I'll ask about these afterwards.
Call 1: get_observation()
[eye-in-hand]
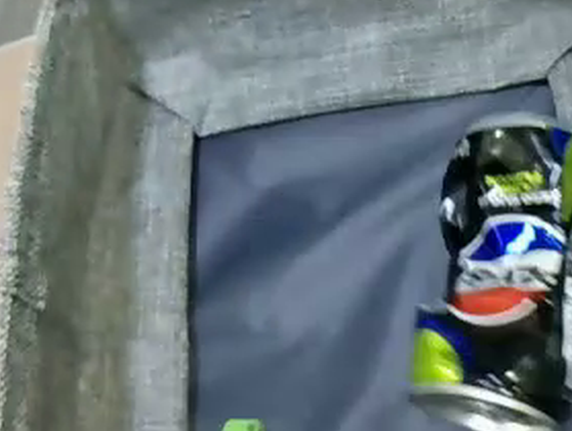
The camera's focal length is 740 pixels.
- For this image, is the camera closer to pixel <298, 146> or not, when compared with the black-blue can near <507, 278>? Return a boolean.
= False
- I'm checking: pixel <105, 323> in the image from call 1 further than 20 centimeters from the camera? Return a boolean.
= True
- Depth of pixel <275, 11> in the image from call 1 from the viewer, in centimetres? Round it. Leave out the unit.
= 32
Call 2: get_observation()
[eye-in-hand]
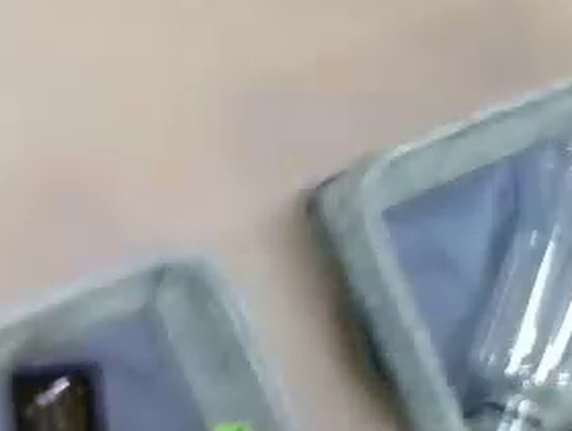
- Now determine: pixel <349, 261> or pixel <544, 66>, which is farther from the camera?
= pixel <544, 66>
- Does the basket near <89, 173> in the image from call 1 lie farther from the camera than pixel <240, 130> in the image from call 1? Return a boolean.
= False
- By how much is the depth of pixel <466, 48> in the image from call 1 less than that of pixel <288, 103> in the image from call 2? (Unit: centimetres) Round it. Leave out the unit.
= 18
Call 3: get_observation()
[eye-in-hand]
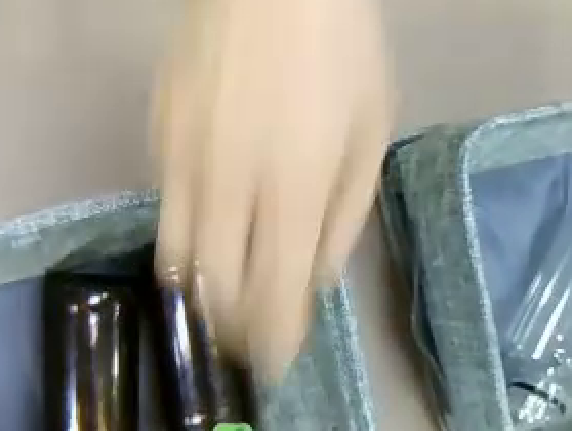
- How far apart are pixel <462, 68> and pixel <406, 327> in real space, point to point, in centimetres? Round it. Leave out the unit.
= 19
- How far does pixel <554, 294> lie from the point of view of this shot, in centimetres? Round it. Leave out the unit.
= 52
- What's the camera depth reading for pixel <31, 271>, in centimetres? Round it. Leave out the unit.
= 40
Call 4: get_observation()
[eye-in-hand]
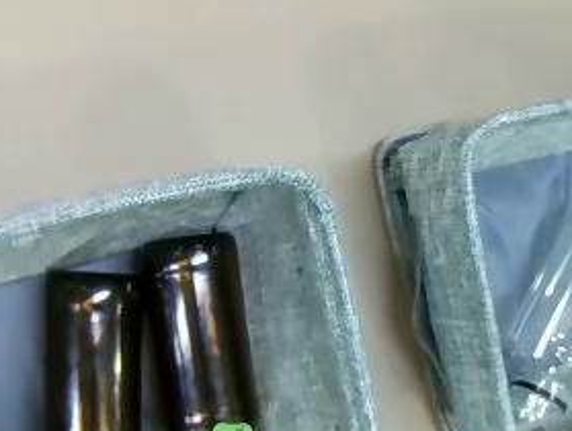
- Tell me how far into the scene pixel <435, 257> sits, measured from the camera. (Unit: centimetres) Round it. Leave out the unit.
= 43
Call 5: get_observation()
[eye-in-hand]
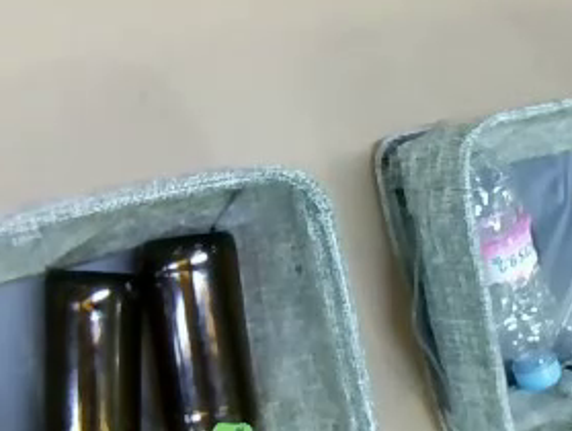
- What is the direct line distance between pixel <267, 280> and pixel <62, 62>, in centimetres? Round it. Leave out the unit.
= 18
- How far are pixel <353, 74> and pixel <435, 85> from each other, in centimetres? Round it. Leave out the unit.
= 6
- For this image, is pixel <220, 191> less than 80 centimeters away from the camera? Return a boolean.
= True
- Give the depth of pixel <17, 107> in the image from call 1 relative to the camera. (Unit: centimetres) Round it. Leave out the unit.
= 42
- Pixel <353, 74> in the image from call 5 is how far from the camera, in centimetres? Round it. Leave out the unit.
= 49
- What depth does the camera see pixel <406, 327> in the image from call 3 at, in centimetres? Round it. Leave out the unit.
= 48
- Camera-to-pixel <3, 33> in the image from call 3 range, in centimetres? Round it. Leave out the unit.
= 42
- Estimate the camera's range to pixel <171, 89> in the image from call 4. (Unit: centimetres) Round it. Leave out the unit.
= 45
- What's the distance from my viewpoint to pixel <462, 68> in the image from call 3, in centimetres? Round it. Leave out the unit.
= 52
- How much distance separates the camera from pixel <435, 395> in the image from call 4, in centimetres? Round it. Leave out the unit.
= 48
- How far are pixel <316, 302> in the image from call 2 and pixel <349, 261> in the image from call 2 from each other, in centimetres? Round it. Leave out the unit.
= 6
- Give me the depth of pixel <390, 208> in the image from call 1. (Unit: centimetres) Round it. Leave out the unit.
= 30
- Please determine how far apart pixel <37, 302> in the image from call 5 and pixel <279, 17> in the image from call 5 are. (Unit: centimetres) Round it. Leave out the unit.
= 23
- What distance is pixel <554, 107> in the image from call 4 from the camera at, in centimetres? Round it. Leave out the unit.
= 40
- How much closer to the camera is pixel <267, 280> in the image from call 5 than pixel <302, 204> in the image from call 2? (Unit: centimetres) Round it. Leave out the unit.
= 7
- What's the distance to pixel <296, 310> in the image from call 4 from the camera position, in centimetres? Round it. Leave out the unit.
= 40
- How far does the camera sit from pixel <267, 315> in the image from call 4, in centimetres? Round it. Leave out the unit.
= 42
